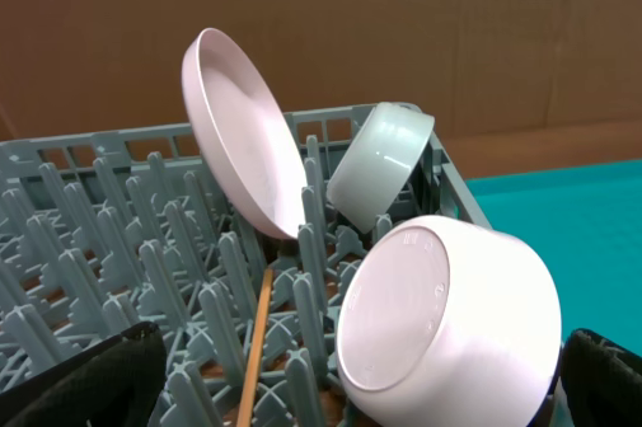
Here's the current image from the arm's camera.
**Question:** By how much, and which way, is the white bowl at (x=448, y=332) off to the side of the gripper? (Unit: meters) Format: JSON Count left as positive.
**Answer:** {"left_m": -0.032}

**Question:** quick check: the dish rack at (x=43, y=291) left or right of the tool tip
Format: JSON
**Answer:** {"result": "left"}

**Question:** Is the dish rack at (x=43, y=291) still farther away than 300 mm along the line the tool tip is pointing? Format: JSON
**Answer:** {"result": false}

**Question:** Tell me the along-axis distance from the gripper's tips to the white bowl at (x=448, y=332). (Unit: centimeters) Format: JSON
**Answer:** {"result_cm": 4.9}

